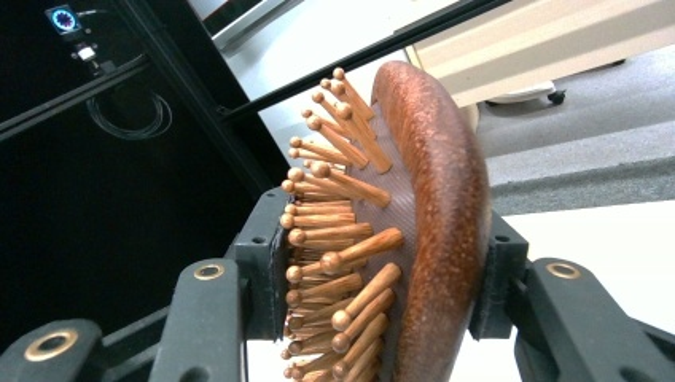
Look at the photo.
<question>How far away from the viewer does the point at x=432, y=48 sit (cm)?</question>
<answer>118.4</answer>
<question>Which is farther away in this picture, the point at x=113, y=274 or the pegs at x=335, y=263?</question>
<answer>point at x=113, y=274</answer>
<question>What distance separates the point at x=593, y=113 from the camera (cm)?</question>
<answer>139.5</answer>
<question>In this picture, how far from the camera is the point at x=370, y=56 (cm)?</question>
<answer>95.2</answer>
